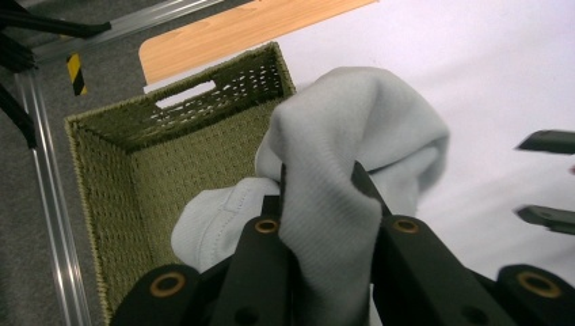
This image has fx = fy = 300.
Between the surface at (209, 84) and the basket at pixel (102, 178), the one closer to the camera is the basket at pixel (102, 178).
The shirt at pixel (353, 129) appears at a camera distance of 8 centimeters.
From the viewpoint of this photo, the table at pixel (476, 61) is 44 centimeters away.
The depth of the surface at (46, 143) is 114 centimeters.
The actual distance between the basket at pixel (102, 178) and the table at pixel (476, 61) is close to 54 centimeters.
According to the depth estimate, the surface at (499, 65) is 44 centimeters from the camera.
